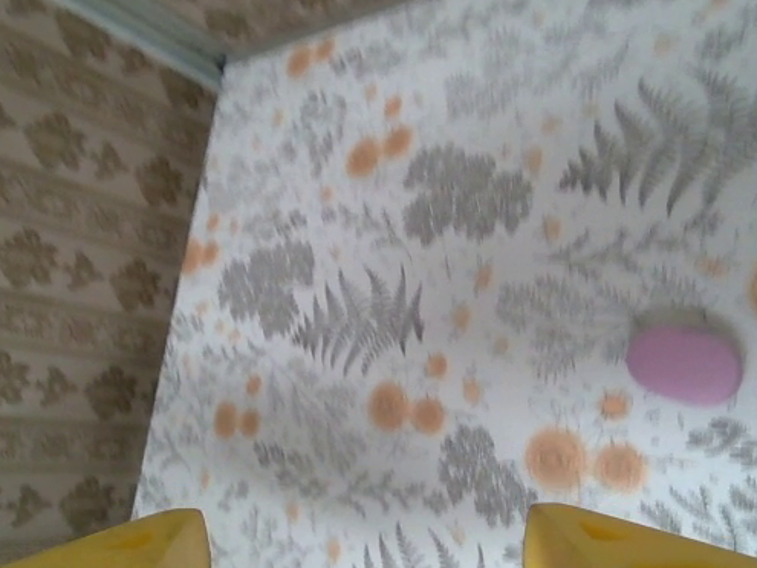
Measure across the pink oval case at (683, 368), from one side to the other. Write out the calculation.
Real span ~ 4.4 cm
Opposite edges: (679, 402), (689, 326)
Span in the image = sqrt((689 - 679)**2 + (402 - 326)**2) = 77 px
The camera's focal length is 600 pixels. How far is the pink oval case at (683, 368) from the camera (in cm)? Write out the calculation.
Depth = focal length * real span / span in the image = 600 * 4.4 / 77 = 34.3 cm
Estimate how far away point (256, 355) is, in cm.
62.1
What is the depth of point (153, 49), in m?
0.773
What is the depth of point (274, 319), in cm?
61.4
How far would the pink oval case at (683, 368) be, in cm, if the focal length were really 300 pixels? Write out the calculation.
Depth = focal length * real span / span in the image = 300 * 4.4 / 77 = 17.1 cm
